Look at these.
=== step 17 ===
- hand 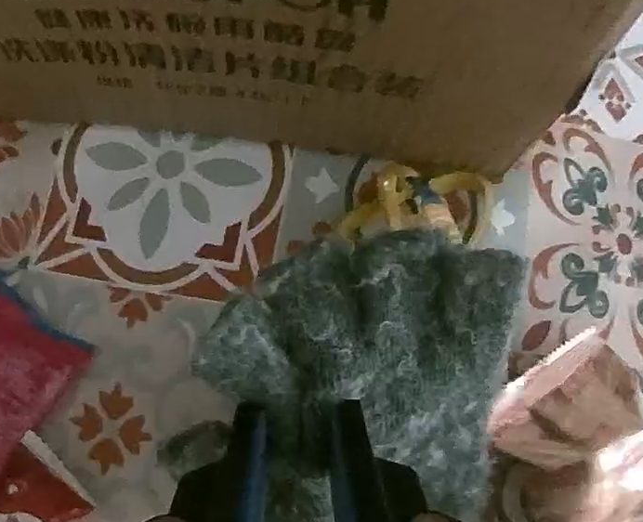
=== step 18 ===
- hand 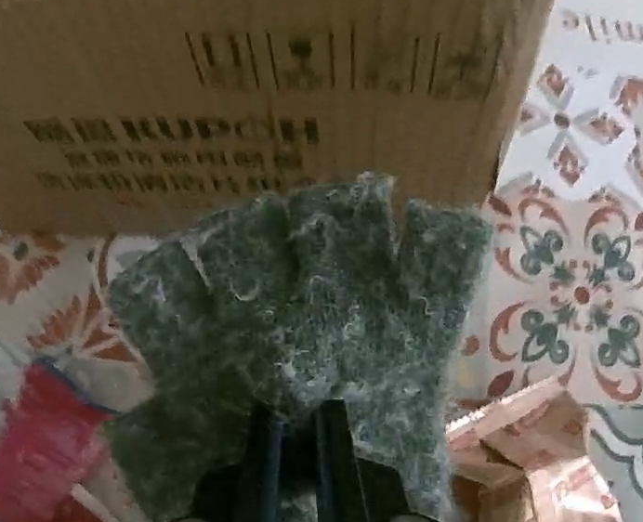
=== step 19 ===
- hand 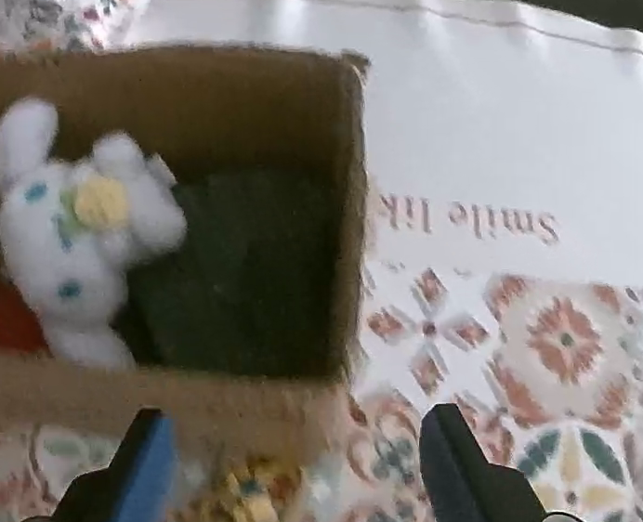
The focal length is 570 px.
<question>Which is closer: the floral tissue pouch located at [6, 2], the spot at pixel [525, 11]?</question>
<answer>The floral tissue pouch located at [6, 2] sits closer.</answer>
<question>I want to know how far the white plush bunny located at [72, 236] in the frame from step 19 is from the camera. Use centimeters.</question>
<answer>I'd say 24.5 centimetres.</answer>
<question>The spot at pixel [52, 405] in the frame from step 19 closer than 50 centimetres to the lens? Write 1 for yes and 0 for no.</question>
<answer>1</answer>
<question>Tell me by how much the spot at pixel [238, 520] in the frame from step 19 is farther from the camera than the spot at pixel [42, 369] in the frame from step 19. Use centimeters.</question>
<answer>About 9.7 centimetres.</answer>
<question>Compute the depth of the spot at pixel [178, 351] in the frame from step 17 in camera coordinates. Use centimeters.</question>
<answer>19.3 centimetres or so.</answer>
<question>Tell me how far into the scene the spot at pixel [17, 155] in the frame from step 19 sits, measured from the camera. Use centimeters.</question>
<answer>Roughly 25.1 centimetres from the viewpoint.</answer>
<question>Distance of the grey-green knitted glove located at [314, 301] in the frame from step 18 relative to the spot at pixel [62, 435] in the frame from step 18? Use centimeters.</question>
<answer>15.8 centimetres or so.</answer>
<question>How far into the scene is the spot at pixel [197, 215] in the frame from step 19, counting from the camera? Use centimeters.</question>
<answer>Around 28.1 centimetres.</answer>
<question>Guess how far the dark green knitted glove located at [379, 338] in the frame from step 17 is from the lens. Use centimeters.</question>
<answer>I'd say 12.0 centimetres.</answer>
